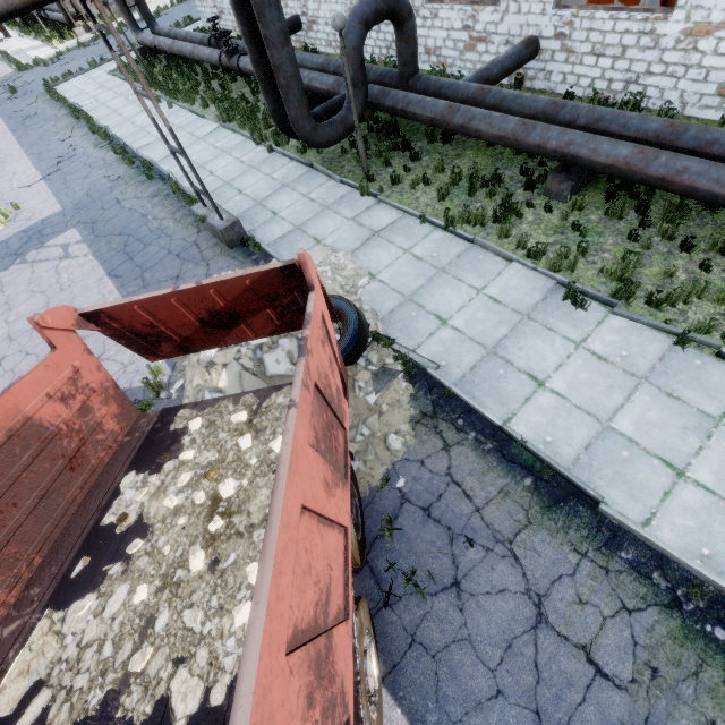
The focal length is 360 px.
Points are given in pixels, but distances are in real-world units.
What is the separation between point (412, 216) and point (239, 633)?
849 cm

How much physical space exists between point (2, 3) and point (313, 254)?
581cm

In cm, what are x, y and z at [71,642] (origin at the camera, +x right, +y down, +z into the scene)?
(-222, 214, 276)

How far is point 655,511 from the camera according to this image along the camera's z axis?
455 cm

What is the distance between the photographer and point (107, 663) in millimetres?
2596

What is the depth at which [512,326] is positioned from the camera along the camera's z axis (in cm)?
648

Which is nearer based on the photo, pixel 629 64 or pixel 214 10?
pixel 629 64

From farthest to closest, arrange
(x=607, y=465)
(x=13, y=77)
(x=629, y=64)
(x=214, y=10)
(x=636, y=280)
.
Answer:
1. (x=13, y=77)
2. (x=214, y=10)
3. (x=629, y=64)
4. (x=636, y=280)
5. (x=607, y=465)

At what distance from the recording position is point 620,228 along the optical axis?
23.9ft

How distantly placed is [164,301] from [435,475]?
4310 millimetres

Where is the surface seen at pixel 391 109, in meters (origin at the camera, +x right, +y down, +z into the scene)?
(0.79, -6.96, 9.96)

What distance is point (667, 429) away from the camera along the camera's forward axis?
16.5 feet

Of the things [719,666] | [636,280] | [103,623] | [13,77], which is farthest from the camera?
[13,77]

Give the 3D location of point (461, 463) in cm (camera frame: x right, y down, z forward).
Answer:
(146, 149, 532)

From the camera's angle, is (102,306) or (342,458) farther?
(102,306)

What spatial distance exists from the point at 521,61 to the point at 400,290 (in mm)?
8259

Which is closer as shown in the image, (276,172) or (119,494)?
(119,494)

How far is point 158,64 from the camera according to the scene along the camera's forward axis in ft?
68.6

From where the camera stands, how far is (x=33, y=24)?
3766 centimetres

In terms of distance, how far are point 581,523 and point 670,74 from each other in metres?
10.9

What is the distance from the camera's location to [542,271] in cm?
688

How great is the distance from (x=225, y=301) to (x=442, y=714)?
5.29m

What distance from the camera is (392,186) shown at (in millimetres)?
9633
